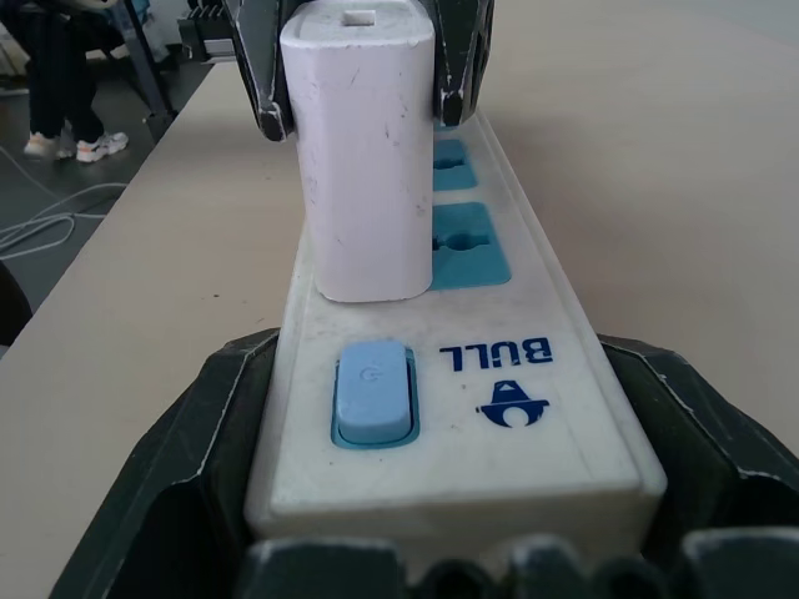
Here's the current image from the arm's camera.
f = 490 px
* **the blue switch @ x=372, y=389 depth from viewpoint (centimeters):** 7.2
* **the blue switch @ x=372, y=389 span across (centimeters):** 1.1
